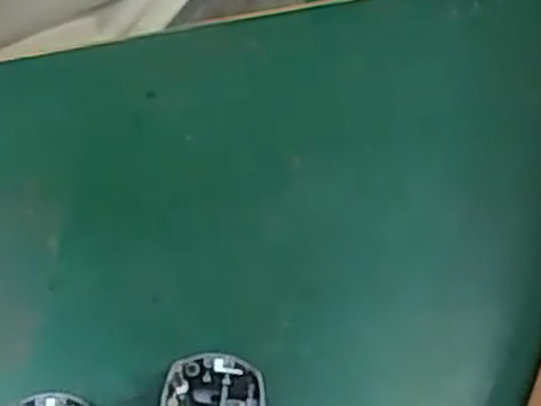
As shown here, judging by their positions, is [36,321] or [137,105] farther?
[137,105]

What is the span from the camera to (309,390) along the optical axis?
0.240m

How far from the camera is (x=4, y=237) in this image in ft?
0.843

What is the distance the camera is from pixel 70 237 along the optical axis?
0.844 ft

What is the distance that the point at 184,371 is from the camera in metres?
0.236

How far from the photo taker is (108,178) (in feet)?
0.867

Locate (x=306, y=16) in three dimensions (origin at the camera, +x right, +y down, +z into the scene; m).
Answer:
(0.011, -0.056, 0.285)

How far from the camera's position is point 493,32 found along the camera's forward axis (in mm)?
286

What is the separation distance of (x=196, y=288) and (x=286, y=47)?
0.260ft

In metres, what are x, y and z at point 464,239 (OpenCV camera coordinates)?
(0.053, 0.010, 0.256)

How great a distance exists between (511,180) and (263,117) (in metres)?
0.072

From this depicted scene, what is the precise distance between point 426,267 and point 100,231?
0.089 m

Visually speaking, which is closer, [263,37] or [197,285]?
[197,285]

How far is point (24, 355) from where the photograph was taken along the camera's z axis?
24.4 centimetres

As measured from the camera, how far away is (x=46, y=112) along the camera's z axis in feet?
0.896

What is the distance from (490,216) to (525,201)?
0.038ft

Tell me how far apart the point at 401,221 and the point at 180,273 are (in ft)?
0.202

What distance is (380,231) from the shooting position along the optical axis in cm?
25.6

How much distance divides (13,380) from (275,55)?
11.8 centimetres

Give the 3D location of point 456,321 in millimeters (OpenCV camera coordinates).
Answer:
(49, 31, 248)
